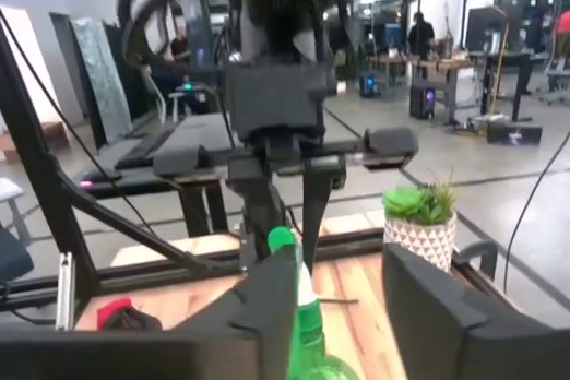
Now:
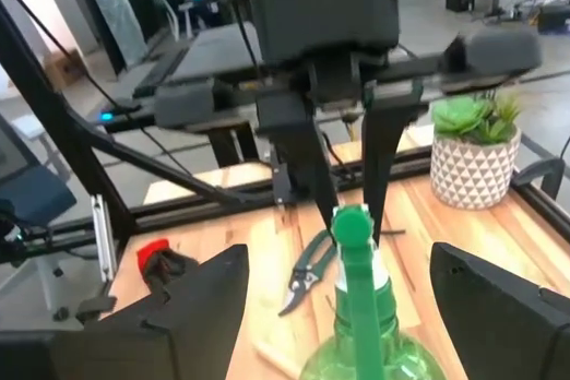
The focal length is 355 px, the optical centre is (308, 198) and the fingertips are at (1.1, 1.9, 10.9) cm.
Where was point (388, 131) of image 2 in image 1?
[319, 186]
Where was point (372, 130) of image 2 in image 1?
[308, 185]
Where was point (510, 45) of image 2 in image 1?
[398, 135]
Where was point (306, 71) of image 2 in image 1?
[263, 144]
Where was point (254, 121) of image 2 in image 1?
[225, 176]
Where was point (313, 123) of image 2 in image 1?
[269, 182]
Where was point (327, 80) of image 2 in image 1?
[276, 149]
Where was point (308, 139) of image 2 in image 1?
[263, 191]
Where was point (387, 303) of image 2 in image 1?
[312, 317]
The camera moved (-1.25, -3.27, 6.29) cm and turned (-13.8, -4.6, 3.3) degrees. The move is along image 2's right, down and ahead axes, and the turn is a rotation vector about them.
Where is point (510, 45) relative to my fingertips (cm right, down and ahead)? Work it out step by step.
In image 1: (398, 135)
Lens distortion: small
Corrected for the turn = (398, 135) rotated by (13.8, 4.6, -3.3) degrees = (431, 31)
Shift in x = 431 - 510 = -79 px
Pixels from centre = 431 - 308 = 123 px
Depth = (focal length * move right - pixels from centre * move ahead) / shift = (355 * (-1.25) - 123 * 6.29) / (-79) = (-443.75 - 773.67) / (-79) = -1217.42 / (-79) = 15.4 cm
Right of the camera ~ 8.9 cm
Down from the camera ~ -6.7 cm
Offset = (right, down, depth) - fingertips = (8.9, -6.7, 15.4) - (1.1, 1.9, 10.9) = (7.8, -8.6, 4.5) cm
Between the fingers? no
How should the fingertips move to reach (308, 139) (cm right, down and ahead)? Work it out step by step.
In image 1: (263, 191)
Lens distortion: small
Corrected for the turn = (263, 191) rotated by (13.8, 4.6, -3.3) degrees = (288, 106)
Shift in y = 106 - 139 = -33 px
Pixels from centre = 106 - 198 = -92 px
Depth = (focal length * move down - pixels from centre * move ahead) / shift = (355 * (-3.27) - (-92) * 6.29) / (-33) = (-1160.85 - (-578.68)) / (-33) = -582.17 / (-33) = 17.6 cm
Right of the camera = (x - centre x) * depth / focal length = (308 - 308) * 17.6 / 355 = 0.0 cm
Down from the camera = (y - centre y) * depth / focal length = (139 - 198) * 17.6 / 355 = -2.9 cm
Offset = (right, down, depth) - fingertips = (0.0, -2.9, 17.6) - (1.1, 1.9, 10.9) = (-1.1, -4.8, 6.7) cm
Between the fingers? no
